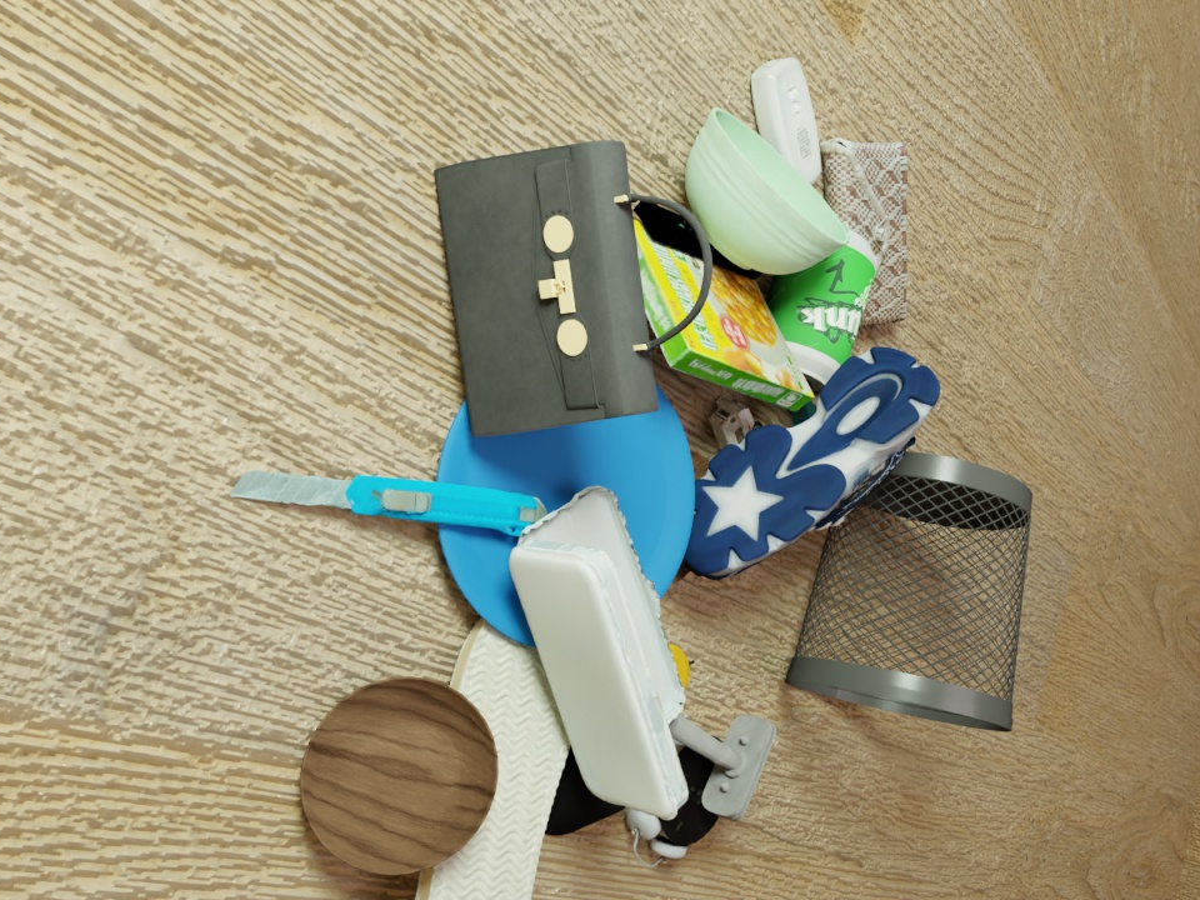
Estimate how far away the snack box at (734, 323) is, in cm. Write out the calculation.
Edges: (636, 214), (807, 403)
Real size parallel to the image plane ≈ 20.2 cm
Size in pixels = √((807 − 636)² + (403 − 214)²) = 255 px
Focal length ≈ 1150 px
Depth = focal length × real size ÷ size in pixels = 1150 × 20.2 ÷ 255 = 91.1 cm
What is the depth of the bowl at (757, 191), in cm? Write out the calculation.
Edges: (708, 113), (845, 245)
Real size parallel to the image plane ≈ 15.4 cm
Size in pixels = √((845 − 708)² + (245 − 113)²) = 190 px
Depth = focal length × real size ÷ size in pixels = 1150 × 15.4 ÷ 190 = 93.2 cm
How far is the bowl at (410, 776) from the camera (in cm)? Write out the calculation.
Edges: (398, 678), (398, 876)
Real size parallel to the image plane ≈ 12.6 cm
Size in pixels = 876 − 678 = 198 px
Depth = focal length × real size ÷ size in pixels = 1150 × 12.6 ÷ 198 = 73.2 cm
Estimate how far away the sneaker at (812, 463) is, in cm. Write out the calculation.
Edges: (684, 557), (937, 378)
Real size parallel to the image plane ≈ 26.8 cm
Size in pixels = √((937 − 684)² + (557 − 378)²) = 310 px
Depth = focal length × real size ÷ size in pixels = 1150 × 26.8 ÷ 310 = 99.4 cm
